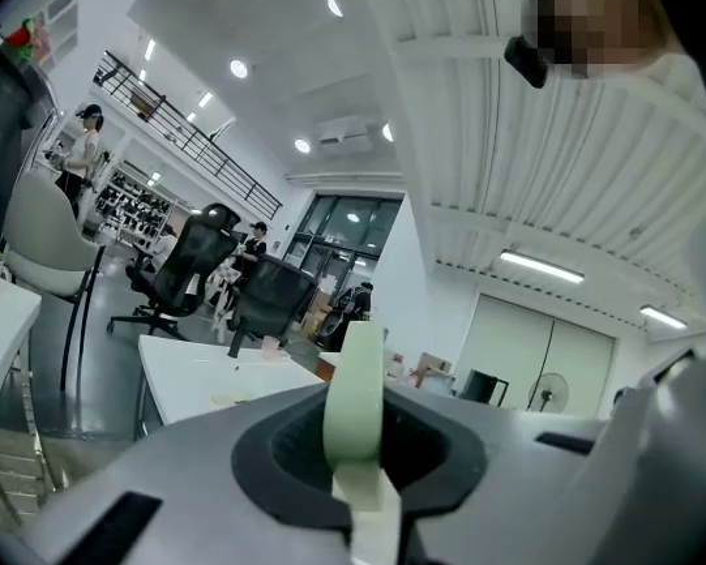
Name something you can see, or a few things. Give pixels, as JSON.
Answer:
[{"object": "soap dish", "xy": [358, 388]}]

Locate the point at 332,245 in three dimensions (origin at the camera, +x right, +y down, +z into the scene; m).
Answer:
(-0.632, -1.109, 5.871)

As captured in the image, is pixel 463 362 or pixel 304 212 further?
pixel 304 212

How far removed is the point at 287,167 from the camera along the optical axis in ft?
21.637

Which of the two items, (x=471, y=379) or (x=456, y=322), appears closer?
(x=471, y=379)

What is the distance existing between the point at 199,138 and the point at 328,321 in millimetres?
6055

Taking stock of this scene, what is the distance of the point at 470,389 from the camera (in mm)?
2824

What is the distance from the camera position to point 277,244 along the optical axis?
6.268 metres

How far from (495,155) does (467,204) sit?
2.628 feet

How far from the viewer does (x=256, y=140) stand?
529.9 cm

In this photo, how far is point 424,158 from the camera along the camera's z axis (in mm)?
1698

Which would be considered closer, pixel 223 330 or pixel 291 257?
pixel 223 330

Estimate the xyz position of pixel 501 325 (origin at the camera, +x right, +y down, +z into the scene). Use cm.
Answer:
(300.1, 86.7, 337.1)

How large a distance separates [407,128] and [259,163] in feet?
20.666

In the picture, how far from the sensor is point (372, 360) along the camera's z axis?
0.094 meters

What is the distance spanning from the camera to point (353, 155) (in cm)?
540.4

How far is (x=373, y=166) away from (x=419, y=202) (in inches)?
156.46

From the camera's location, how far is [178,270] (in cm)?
109.2
